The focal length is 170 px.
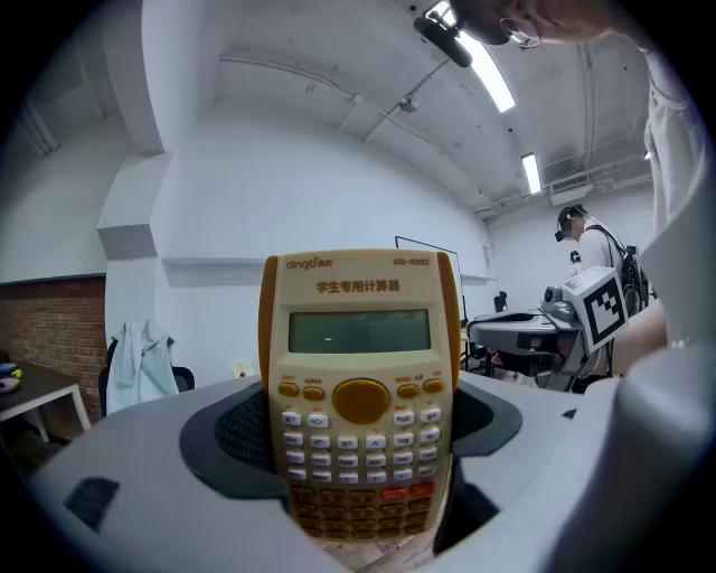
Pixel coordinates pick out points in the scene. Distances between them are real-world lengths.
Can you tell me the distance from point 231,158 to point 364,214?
1.185m

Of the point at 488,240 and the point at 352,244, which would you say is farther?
the point at 488,240

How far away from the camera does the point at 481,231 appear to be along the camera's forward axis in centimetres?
349.1

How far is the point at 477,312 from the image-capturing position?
2.719m

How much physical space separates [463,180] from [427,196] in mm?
1013

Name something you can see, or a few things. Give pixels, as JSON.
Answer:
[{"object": "calculator", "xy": [360, 393]}]

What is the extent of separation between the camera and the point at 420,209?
203.2 centimetres

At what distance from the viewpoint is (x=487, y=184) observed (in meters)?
2.534

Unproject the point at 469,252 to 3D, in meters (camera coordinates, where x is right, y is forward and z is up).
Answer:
(2.071, 2.778, 0.632)

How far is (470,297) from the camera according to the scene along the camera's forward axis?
2.619m

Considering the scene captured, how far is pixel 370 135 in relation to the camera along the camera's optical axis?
158.1cm

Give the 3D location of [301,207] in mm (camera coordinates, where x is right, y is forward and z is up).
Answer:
(-419, 1155, 586)

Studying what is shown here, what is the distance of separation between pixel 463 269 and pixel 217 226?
3.099m

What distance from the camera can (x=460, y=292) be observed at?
6.517 ft

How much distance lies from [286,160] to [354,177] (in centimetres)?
65.1

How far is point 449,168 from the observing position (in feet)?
7.129

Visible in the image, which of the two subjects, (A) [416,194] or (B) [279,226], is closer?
(B) [279,226]

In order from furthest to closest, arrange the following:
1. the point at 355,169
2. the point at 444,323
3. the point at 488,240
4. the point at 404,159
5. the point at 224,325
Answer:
the point at 488,240 > the point at 404,159 > the point at 355,169 > the point at 224,325 > the point at 444,323
